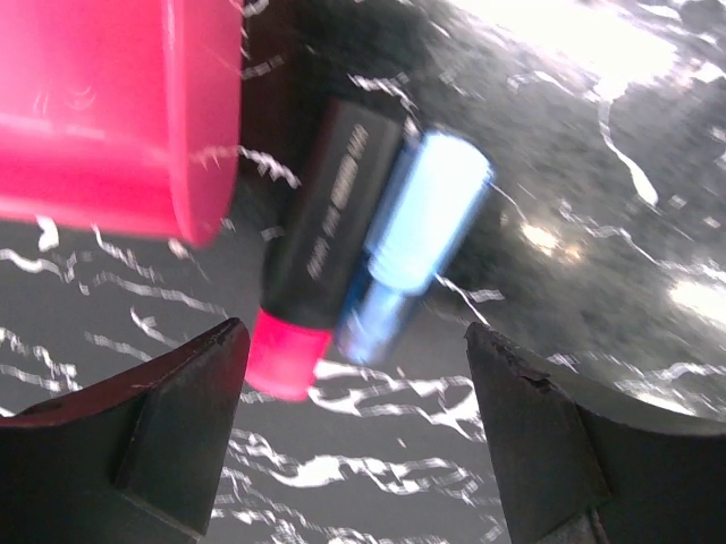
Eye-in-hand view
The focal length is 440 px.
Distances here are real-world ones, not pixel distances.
**Question:** Distance of the spot at pixel [263, 246] relative to the spot at pixel [424, 111]? No need to be exact.
**Answer:** 3 in.

**Question:** Tell me the distance from the viewpoint to the spot at pixel [508, 461]. No need to be exact.
**Answer:** 4 in.

**Question:** More than 8 in between the camera and the spot at pixel [424, 111]?
**Answer:** No.

**Question:** Depth estimate for the spot at pixel [294, 41], please. No need to be exact.
**Answer:** 5 in.

**Question:** Can you tell me which is farther away, the spot at pixel [317, 67] or the spot at pixel [625, 294]?
**Answer:** The spot at pixel [625, 294].

**Question:** Of the spot at pixel [555, 468] and the spot at pixel [263, 246], which sits deeper in the scene?
**Answer:** The spot at pixel [263, 246].

**Question:** Compute the norm of the vector from the spot at pixel [317, 67] to the spot at pixel [508, 461]. No need to be exact.
**Answer:** 5 in.

